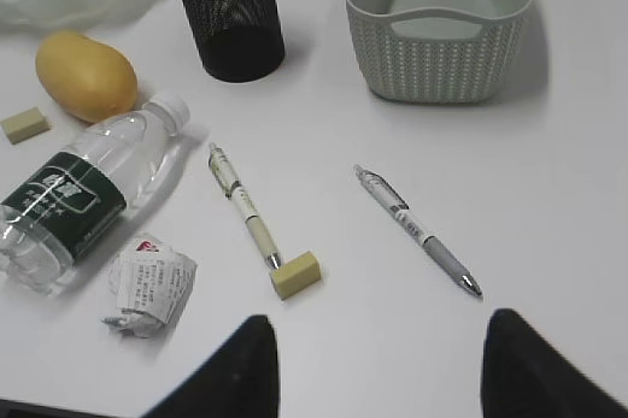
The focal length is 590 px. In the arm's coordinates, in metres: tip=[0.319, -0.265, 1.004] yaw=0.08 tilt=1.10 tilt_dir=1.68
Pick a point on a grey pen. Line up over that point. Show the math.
Grey pen: pixel (416, 228)
Where the gripper would land: below the picture
Error right in the picture ≈ 0.017 m
Error up in the picture ≈ 0.208 m
Picture right, in the arm's axes = (cos(yaw), sin(yaw)) = (cos(0.08), sin(0.08)) = (0.997, 0.080)
Picture up, in the arm's axes = (-sin(yaw), cos(yaw)) = (-0.080, 0.997)
Move = error right × picture right + error up × picture up = 0.017 × (0.997, 0.080) + 0.208 × (-0.080, 0.997) = (0.000, 0.209) m
Target = tip + move = (0.319, -0.265) + (0.000, 0.209) = (0.319, -0.056) m
Distance to move = √(0.000² + 0.209²) = 0.209 m
Already lined up (within 0.02 m)? 0.209 ≥ 0.02, so no
